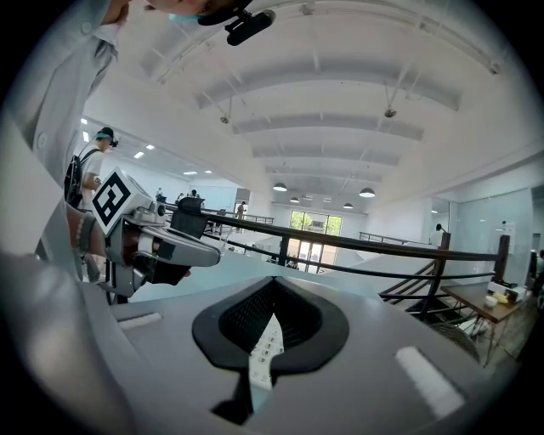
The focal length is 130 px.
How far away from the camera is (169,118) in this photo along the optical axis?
88.61 inches

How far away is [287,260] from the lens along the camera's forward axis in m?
0.966

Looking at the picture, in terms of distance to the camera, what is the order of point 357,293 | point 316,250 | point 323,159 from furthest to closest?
point 316,250, point 323,159, point 357,293

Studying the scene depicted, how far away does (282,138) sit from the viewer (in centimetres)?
404.5

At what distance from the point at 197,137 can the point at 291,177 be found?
4430mm

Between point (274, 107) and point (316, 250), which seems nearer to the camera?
point (274, 107)

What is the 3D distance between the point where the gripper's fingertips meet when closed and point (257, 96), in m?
3.705

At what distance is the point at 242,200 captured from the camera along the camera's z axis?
577.0cm

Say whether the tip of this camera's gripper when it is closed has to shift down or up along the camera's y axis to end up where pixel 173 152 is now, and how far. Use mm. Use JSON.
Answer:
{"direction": "up", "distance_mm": 1743}

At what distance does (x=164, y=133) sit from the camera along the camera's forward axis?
92.66 inches

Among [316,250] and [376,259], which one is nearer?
[376,259]

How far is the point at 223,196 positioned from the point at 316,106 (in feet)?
16.304

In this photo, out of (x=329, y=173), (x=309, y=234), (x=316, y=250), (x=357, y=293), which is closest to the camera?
(x=357, y=293)

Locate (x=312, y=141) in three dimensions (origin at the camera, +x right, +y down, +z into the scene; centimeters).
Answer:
(133.1, -247.4, 389.9)

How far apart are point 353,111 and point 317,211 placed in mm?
4503

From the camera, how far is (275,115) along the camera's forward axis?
312.6 cm

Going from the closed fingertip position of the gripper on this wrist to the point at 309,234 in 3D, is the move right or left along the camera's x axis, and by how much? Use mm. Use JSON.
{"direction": "right", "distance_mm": 285}

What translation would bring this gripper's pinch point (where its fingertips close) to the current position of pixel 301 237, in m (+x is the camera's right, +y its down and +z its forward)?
(0.223, 0.124, 0.852)

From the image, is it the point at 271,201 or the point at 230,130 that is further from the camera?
the point at 271,201

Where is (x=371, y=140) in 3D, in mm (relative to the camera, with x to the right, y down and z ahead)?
(2907, -2194, 2941)

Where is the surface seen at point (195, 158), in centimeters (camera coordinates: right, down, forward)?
(-235.0, -170.9, 338.5)

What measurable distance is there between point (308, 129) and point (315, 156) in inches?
49.15

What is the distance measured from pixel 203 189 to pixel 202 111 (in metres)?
3.742

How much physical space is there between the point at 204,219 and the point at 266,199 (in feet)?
17.747

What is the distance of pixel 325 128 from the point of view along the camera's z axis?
10.318 ft

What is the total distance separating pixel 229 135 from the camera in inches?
155.86

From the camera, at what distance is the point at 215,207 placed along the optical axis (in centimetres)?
564.5
